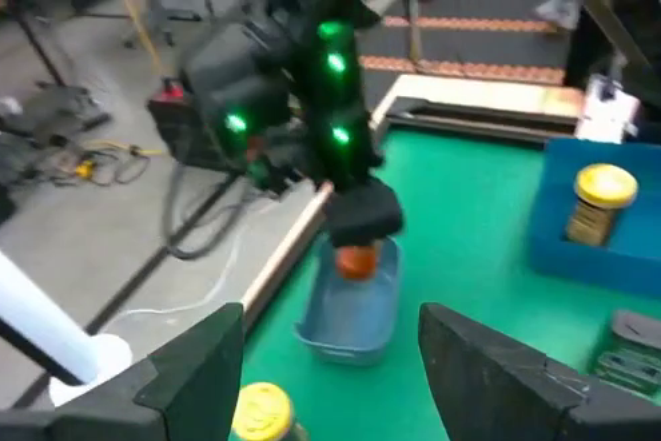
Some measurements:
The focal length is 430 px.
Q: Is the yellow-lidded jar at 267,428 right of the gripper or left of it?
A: Looks like left.
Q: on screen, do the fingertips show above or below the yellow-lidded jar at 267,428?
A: The fingertips appear above the yellow-lidded jar at 267,428 in the picture.
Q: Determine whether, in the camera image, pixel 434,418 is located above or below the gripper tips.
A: In the camera image, pixel 434,418 is below the gripper tips.
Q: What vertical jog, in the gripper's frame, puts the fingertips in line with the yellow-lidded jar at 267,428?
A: Go 200 millimeters down.
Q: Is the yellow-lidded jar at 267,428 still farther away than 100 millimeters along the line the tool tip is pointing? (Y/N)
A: Y
